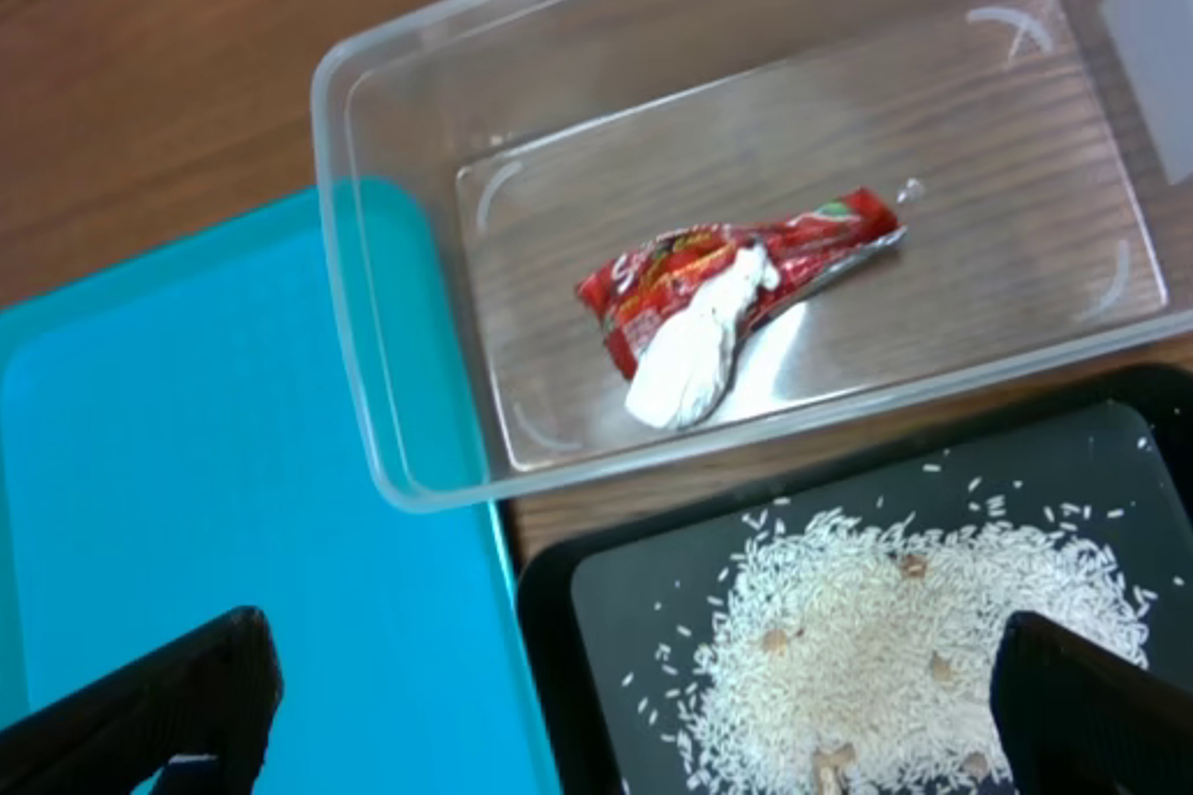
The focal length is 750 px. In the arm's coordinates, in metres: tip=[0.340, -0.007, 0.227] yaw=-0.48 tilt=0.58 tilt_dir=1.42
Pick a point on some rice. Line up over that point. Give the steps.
Rice: pixel (872, 682)
Spot straight below the gripper: (747, 518)
Error right in the image ~ 0.049 m
Error up in the image ~ -0.064 m
Image right, in the arm's axes = (cos(yaw), sin(yaw)) = (cos(-0.48), sin(-0.48)) = (0.887, -0.462)
Image up, in the arm's axes = (-sin(yaw), cos(yaw)) = (0.462, 0.887)
Move = error right * image right + error up * image up = 0.049 * (0.887, -0.462) + (-0.064) * (0.462, 0.887) = (0.014, -0.079) m
New position = tip + move = (0.340, -0.007) + (0.014, -0.079) = (0.354, -0.086) m
Length of the move = sqrt(0.014**2 + (-0.079)**2) = 0.080 m
Lined up before moving (within 0.02 m)? 0.080 >= 0.02, so no
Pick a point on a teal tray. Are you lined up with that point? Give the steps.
Teal tray: pixel (172, 502)
Spot straight below the gripper: (747, 518)
Error right in the image ~ -0.303 m
Error up in the image ~ 0.001 m
Image right, in the arm's axes = (cos(yaw), sin(yaw)) = (cos(-0.48), sin(-0.48)) = (0.887, -0.462)
Image up, in the arm's axes = (-sin(yaw), cos(yaw)) = (0.462, 0.887)
Move = error right * image right + error up * image up = -0.303 * (0.887, -0.462) + 0.001 * (0.462, 0.887) = (-0.268, 0.141) m
New position = tip + move = (0.340, -0.007) + (-0.268, 0.141) = (0.072, 0.134) m
Length of the move = sqrt((-0.268)**2 + 0.141**2) = 0.303 m
Lined up (within 0.02 m)? 0.303 >= 0.02, so no
